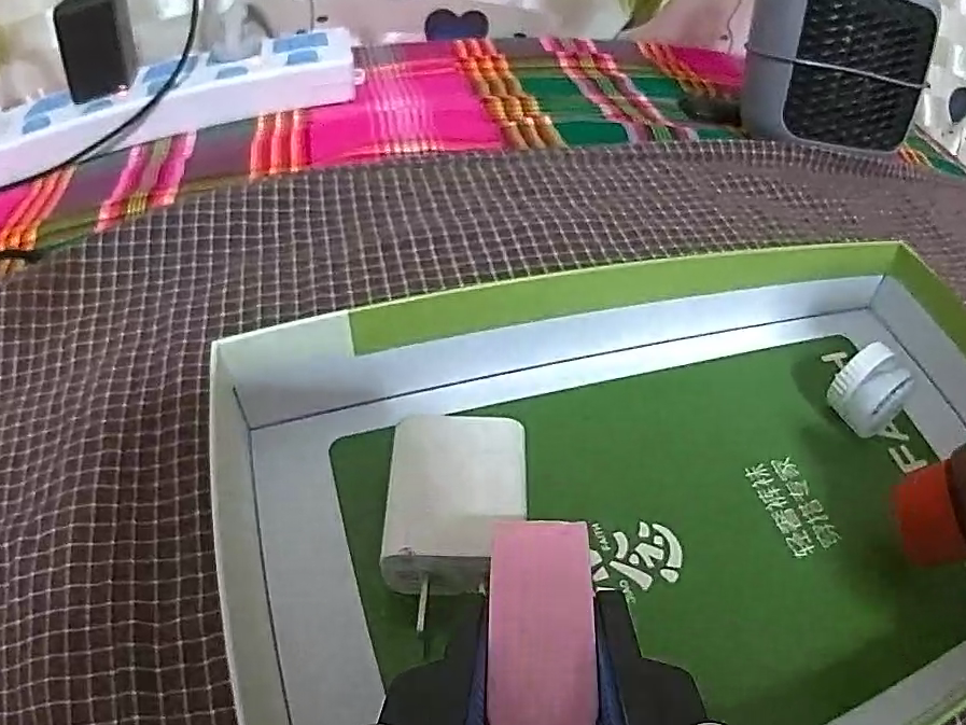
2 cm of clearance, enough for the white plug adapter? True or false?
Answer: False.
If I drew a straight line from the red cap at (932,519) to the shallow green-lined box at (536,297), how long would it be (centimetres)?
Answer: 12.4 cm.
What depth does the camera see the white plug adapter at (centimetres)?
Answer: 14.8 cm.
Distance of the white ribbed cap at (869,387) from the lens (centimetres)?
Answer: 18.4 cm.
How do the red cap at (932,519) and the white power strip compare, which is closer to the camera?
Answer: The red cap.
